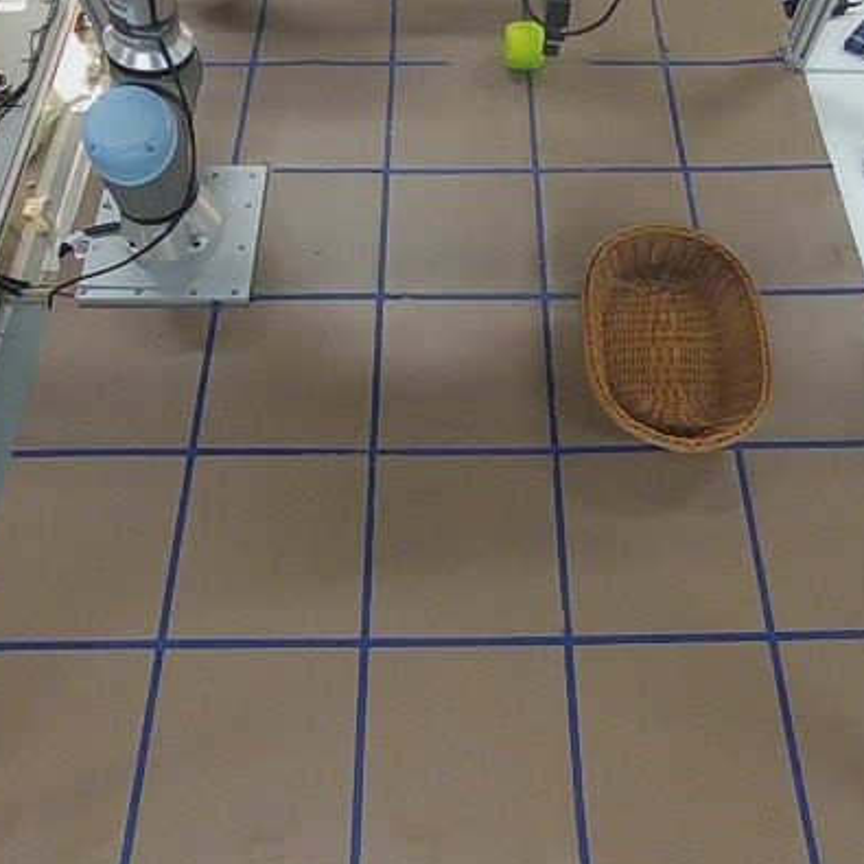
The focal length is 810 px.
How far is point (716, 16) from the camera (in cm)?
147.6
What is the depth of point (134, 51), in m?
1.056
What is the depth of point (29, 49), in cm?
239.8
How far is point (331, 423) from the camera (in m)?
1.082
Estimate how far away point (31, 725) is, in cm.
90.6
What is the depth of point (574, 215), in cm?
125.7
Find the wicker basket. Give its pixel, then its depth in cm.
(679, 357), 111.1 cm
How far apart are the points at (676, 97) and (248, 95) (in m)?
0.735
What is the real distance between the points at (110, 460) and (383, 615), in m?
0.416
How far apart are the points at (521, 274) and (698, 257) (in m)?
0.255
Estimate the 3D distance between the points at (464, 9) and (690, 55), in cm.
41.8
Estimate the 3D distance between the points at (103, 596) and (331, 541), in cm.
27.8
